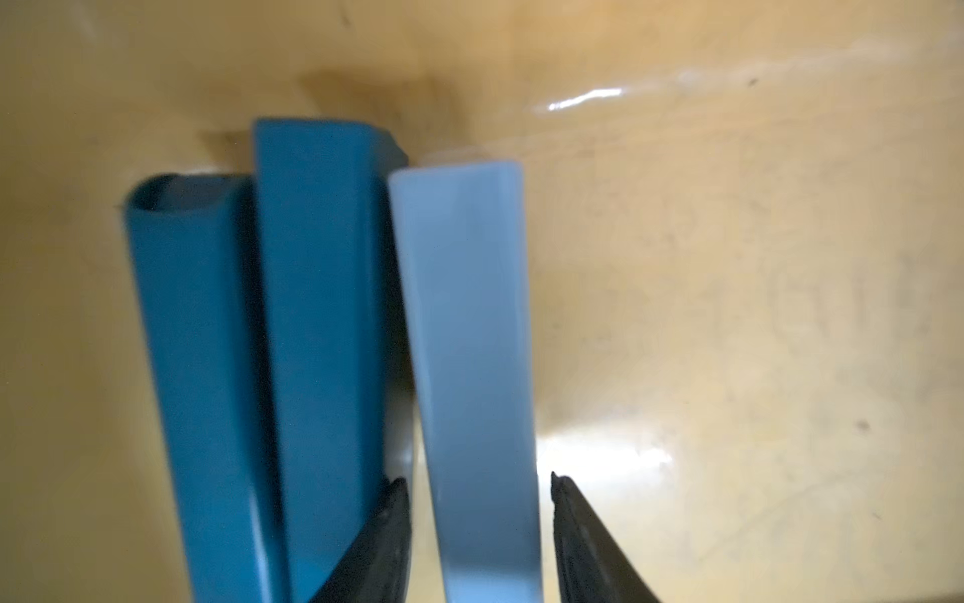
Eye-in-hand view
Prompt: Along the hand's own axes, what displacement gets it to the grey plastic bar @ 470,339, in m? Positive means right and up and forward.
Response: (-0.002, 0.050, -0.003)

